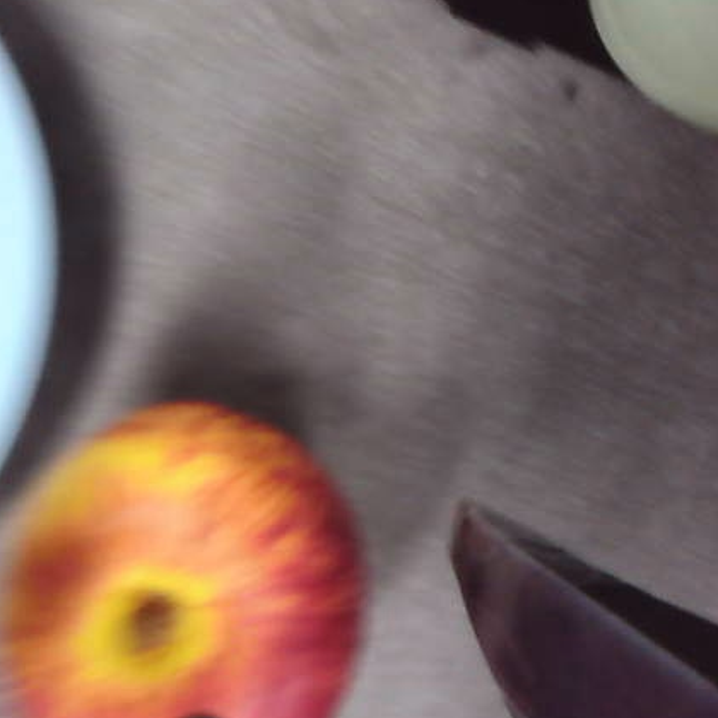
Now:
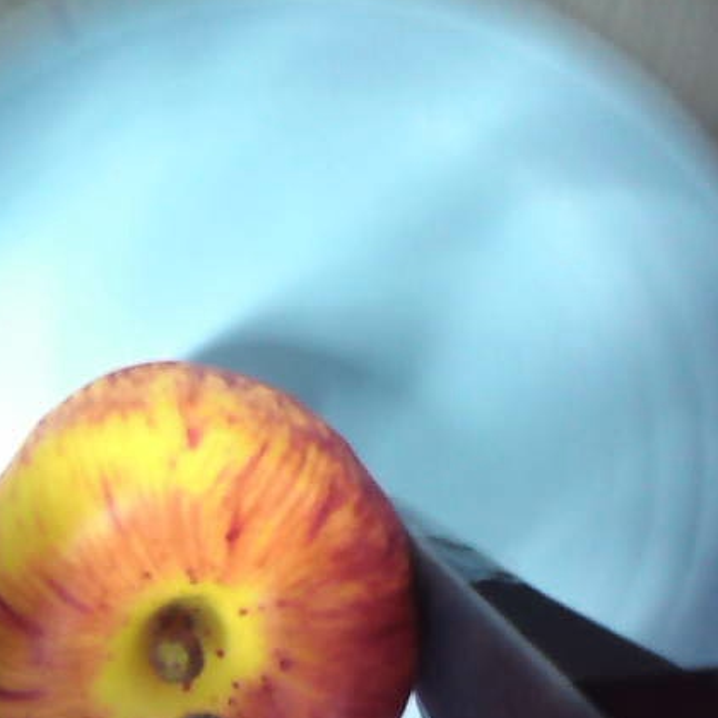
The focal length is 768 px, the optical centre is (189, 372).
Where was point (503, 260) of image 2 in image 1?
out of view
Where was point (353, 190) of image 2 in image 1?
out of view
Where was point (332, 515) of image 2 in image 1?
moved
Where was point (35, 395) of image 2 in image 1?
out of view
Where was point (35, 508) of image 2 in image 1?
moved
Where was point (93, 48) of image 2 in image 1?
out of view
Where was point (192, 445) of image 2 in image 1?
moved
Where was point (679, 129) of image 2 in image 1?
out of view
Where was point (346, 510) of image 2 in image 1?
moved
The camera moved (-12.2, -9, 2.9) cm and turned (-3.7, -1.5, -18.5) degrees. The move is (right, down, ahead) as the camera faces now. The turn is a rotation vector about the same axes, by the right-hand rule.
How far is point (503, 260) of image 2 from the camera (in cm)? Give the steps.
Match in image 1: out of view, so can't triangulate
Depth by eye: about 16.5 cm
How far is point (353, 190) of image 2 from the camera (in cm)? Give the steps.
Match in image 1: out of view, so can't triangulate
Depth by eye: about 16.9 cm
